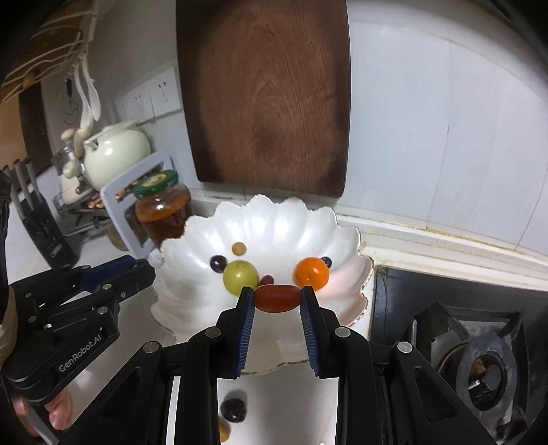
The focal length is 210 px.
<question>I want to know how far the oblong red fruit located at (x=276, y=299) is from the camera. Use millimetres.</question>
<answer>around 119 millimetres</answer>
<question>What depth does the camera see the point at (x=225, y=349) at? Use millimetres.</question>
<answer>around 72 millimetres</answer>
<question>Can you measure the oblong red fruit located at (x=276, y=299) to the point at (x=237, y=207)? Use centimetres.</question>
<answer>around 26 centimetres</answer>
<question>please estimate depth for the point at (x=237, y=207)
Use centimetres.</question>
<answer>around 36 centimetres</answer>
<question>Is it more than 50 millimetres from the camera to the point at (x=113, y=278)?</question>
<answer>yes</answer>
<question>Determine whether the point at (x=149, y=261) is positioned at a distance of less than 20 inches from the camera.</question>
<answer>yes</answer>
